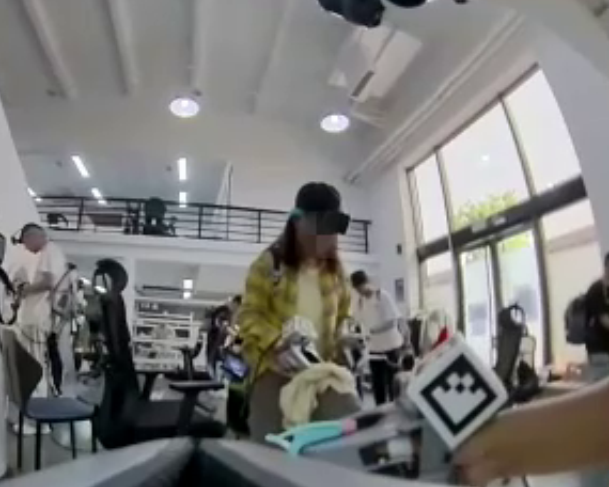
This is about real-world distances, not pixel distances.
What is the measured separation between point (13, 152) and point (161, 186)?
4.499m

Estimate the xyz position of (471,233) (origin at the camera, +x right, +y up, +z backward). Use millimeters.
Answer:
(2814, 193, -5614)

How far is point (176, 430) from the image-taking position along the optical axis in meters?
1.090

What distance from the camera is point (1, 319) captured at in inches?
29.63

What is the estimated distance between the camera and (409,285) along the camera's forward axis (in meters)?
6.601

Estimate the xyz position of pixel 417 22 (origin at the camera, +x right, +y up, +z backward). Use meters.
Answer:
(1.997, 3.467, -4.931)

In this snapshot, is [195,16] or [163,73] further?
[163,73]

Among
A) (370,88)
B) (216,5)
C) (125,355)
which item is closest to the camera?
(125,355)

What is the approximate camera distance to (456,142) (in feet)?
20.272

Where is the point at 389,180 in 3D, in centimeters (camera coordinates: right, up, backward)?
(190.4, 138.2, -748.7)

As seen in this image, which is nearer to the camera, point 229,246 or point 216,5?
point 216,5

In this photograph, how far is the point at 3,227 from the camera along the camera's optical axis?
2.264 metres

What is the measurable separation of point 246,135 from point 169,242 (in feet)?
9.999

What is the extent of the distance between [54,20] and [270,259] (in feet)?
21.611

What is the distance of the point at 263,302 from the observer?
3.946ft

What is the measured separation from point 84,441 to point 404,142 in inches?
277.43

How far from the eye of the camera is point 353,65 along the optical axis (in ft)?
17.208

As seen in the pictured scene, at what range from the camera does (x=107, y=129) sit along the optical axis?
5997 millimetres

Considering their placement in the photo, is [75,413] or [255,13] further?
[255,13]

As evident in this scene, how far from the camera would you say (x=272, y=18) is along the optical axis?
517.0 centimetres

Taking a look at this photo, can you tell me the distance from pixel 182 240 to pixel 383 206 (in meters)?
4.471

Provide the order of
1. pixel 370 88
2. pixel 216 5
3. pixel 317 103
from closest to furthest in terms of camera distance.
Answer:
pixel 216 5 < pixel 370 88 < pixel 317 103

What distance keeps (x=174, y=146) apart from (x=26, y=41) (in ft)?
12.298
